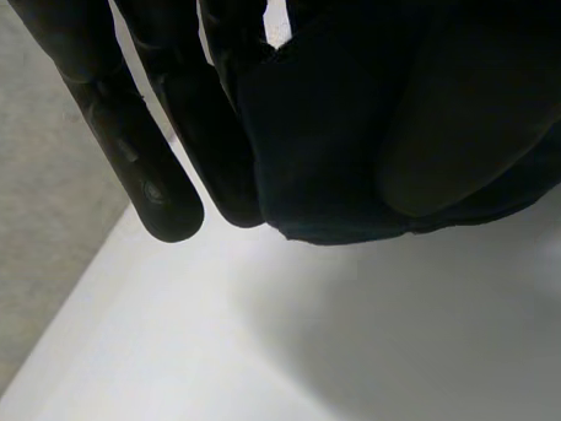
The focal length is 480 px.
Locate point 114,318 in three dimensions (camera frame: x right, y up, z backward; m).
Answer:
(-0.128, -0.084, -0.376)

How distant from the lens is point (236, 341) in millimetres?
228

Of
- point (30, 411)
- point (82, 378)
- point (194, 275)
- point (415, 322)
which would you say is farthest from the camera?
point (30, 411)

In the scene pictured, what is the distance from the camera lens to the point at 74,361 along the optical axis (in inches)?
15.63

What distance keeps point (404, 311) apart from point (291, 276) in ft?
0.234

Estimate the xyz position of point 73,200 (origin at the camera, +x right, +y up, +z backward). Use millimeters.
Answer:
(-227, 11, -537)

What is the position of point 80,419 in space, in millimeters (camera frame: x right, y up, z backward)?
(-133, -139, -319)

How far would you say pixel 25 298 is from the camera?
52.6 centimetres

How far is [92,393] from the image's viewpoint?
12.85 inches

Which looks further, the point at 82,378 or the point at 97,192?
the point at 97,192

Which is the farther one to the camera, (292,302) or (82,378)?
(82,378)

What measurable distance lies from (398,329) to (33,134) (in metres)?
0.475

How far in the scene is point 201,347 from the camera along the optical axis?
0.814ft

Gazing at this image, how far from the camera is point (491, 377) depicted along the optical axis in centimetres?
12.7

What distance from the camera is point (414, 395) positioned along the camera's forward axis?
141 mm

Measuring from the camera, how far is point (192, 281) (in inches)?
11.92

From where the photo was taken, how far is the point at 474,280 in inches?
5.82

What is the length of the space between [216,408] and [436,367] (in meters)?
0.110

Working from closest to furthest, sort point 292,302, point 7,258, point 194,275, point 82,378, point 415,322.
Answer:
point 415,322
point 292,302
point 194,275
point 82,378
point 7,258

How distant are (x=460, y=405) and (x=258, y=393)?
9.2 centimetres

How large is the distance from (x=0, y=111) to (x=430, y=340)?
49.8 cm

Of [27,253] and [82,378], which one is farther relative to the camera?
[27,253]
